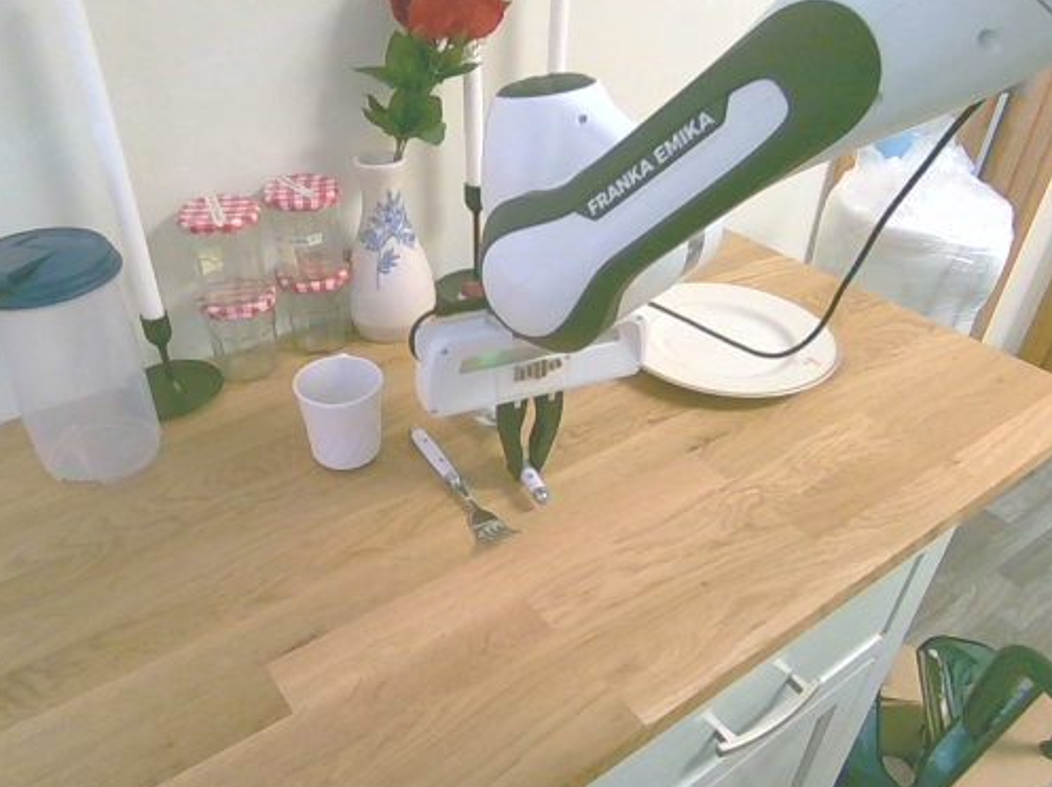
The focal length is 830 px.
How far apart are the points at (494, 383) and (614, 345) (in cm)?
10.9
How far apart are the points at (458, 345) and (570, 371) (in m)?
0.109
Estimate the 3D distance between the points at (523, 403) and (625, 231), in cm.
28.8
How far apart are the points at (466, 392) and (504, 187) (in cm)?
17.3
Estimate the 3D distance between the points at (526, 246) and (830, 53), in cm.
18.1
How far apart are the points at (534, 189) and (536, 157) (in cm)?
2.1
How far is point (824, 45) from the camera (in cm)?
35.1
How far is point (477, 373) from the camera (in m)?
0.668
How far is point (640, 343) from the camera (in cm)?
70.0
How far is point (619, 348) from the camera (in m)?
0.700
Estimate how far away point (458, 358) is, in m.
0.654
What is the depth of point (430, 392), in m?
0.665
